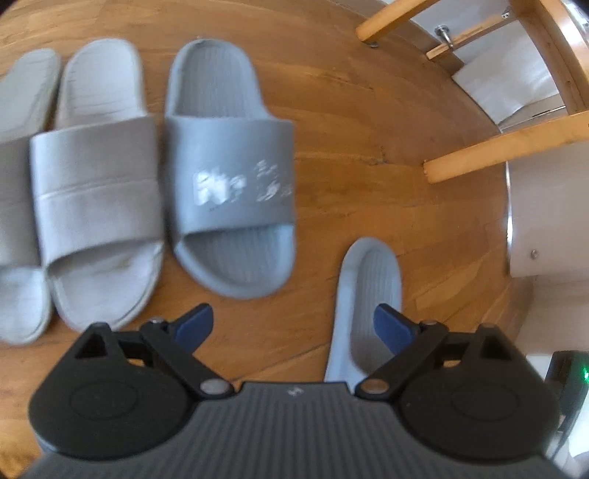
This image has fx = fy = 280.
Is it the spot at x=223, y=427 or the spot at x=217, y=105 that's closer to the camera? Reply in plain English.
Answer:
That's the spot at x=223, y=427.
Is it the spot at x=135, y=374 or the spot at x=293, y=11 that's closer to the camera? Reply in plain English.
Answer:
That's the spot at x=135, y=374.
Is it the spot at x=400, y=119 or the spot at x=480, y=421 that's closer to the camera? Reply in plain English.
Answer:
That's the spot at x=480, y=421.
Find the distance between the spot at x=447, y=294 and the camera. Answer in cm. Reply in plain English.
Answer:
Around 43.8 cm.
